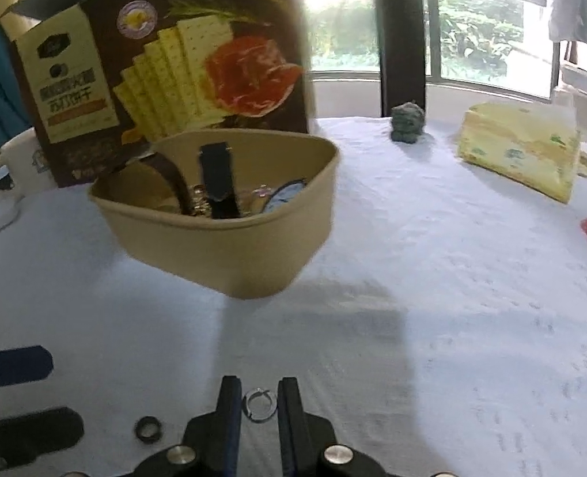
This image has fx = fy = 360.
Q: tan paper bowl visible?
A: yep
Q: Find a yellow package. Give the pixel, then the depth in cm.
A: (522,150), 26.3 cm
